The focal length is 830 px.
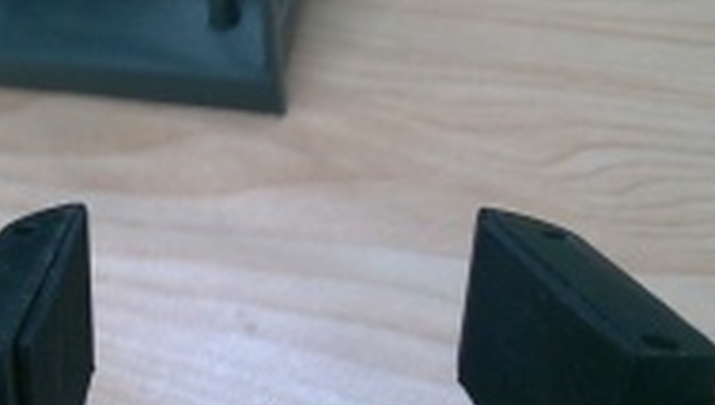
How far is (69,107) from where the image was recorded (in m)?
0.236

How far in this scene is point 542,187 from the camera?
0.209m

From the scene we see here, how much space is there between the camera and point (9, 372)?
0.068 metres

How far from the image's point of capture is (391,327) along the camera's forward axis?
0.184m

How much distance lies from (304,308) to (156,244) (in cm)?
4.2

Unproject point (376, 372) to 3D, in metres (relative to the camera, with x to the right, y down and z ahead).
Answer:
(0.003, 0.036, 0.176)

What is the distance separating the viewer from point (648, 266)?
0.193 metres

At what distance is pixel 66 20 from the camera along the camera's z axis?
23.6 cm

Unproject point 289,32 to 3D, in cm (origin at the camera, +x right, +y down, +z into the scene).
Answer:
(-2.0, -4.9, 23.8)

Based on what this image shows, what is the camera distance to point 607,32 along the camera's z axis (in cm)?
24.6

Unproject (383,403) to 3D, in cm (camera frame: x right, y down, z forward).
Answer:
(0.5, 4.1, 17.1)

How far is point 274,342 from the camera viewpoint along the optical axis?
7.15 inches

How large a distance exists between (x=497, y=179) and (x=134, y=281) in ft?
0.302

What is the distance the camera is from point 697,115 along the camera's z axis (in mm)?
223

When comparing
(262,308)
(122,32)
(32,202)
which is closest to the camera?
(262,308)

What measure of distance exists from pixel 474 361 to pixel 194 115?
14.2 cm

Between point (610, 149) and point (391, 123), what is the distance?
5.4 cm

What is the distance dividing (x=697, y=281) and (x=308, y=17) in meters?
0.133

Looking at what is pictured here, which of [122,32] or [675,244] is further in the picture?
[122,32]

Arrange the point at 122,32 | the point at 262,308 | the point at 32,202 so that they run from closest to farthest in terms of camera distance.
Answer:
the point at 262,308
the point at 32,202
the point at 122,32

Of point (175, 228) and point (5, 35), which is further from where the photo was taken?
point (5, 35)

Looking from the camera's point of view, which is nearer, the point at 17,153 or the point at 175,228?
the point at 175,228

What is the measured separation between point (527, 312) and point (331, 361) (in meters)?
0.090
